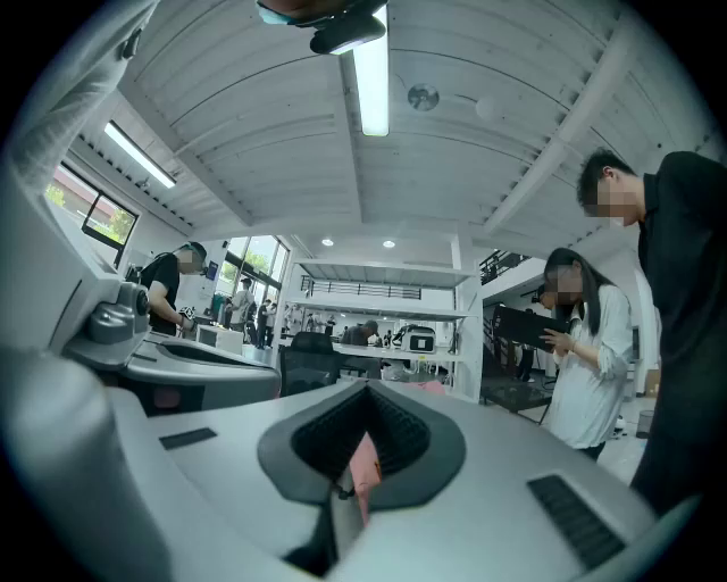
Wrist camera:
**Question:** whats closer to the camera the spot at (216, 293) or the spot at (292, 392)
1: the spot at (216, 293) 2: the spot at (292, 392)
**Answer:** 2

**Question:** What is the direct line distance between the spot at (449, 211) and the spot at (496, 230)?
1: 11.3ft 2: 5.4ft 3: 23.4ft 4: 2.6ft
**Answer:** 4

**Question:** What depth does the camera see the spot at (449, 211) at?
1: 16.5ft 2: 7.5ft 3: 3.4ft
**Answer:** 2

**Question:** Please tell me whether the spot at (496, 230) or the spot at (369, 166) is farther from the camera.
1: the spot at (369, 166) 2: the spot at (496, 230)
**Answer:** 2

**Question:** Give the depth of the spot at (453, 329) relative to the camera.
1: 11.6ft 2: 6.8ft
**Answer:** 2

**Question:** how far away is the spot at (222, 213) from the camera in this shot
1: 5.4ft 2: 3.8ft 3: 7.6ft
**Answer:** 3

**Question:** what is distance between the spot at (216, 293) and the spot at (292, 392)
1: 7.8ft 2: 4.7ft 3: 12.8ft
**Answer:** 3

